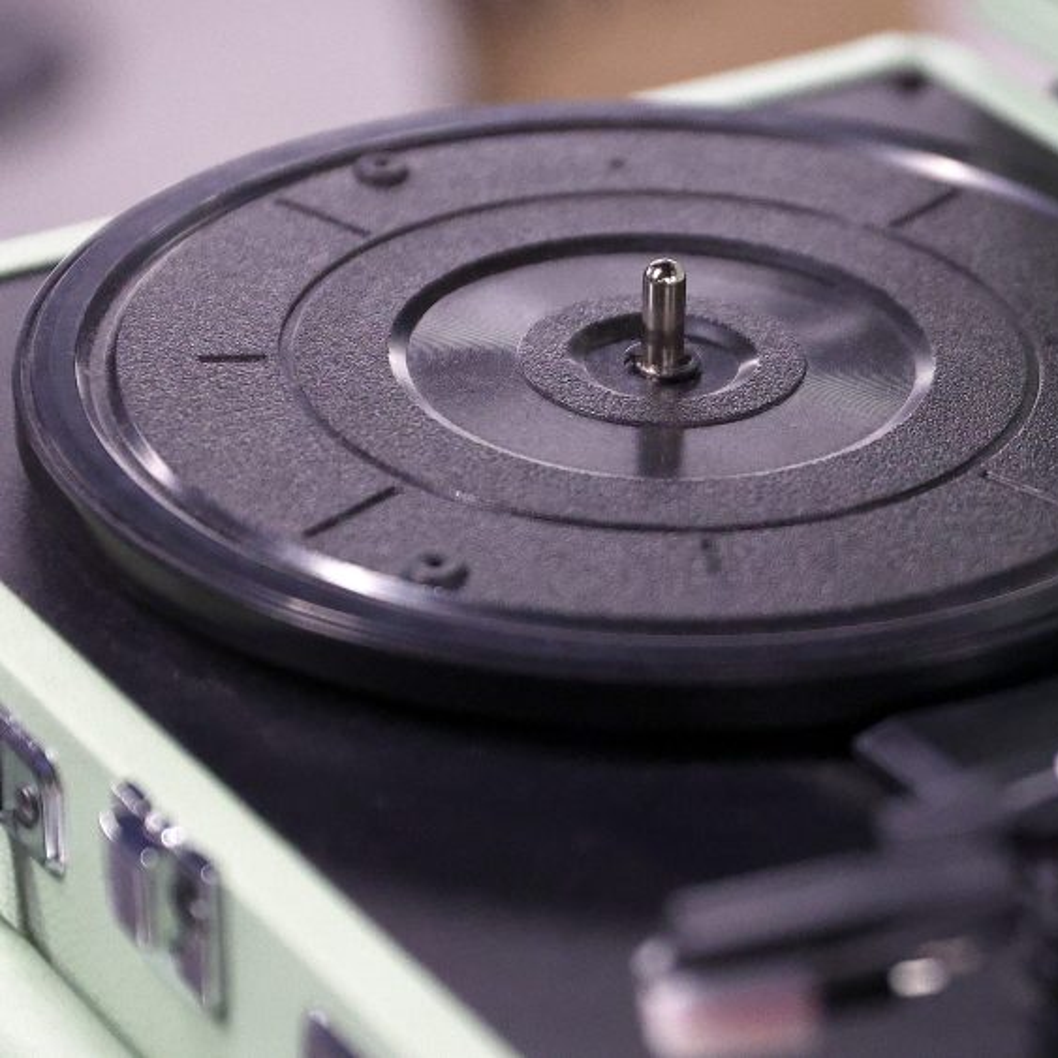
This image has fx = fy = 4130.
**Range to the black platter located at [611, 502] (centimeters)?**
59.5

